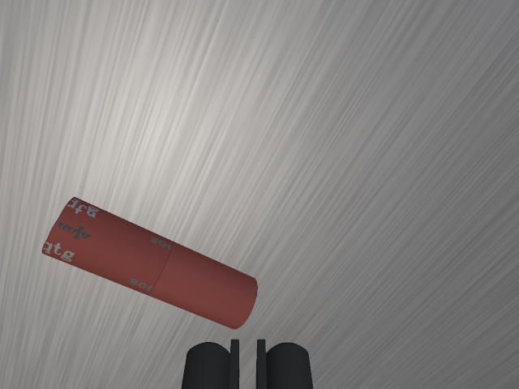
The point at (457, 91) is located 92 mm from the end effector's fingertips.
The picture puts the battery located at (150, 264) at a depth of 87 mm.
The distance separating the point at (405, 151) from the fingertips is 76 mm.
